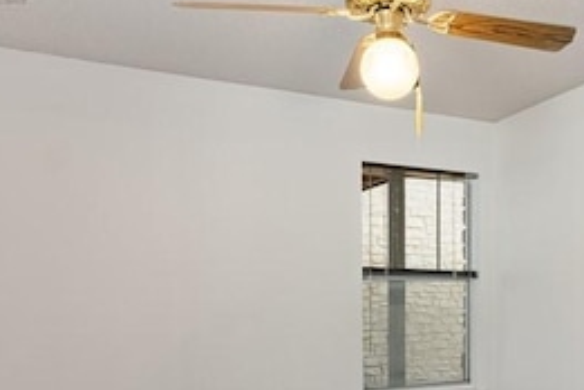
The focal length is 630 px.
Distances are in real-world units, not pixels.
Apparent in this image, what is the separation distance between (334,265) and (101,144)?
141cm

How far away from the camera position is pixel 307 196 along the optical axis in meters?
3.84

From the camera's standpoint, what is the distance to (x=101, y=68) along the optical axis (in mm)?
3606

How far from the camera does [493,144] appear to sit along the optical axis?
14.1 ft

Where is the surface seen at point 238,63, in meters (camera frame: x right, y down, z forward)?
(-0.24, -0.64, 3.48)

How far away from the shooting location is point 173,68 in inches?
142

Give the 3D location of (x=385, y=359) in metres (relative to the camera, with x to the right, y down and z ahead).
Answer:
(0.61, 1.07, 3.92)

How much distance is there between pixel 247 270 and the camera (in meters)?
3.67

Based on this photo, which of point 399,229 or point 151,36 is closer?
point 151,36

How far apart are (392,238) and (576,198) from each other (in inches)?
46.5

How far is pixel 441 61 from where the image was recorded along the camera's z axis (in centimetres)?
325

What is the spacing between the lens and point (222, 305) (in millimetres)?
3595

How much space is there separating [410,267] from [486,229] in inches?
24.9

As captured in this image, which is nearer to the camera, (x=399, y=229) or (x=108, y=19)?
(x=108, y=19)

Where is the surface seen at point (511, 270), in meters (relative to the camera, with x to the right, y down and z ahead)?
(1.47, 0.49, 3.96)

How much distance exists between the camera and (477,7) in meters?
2.62

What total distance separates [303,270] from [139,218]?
3.06ft

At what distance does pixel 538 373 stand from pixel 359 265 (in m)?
1.31

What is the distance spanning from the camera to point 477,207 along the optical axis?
13.9 feet

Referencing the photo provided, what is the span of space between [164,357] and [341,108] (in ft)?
5.86
